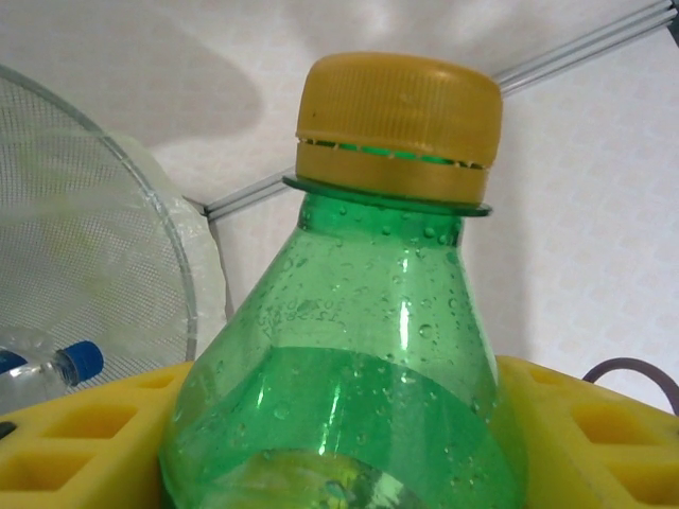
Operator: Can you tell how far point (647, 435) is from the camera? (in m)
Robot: 0.062 m.
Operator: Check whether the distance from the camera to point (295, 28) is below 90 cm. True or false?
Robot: True.
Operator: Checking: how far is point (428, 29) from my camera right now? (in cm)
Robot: 59.3 cm.
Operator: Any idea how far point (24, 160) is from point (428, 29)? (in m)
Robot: 0.527 m.
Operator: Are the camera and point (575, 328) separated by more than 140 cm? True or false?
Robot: False.
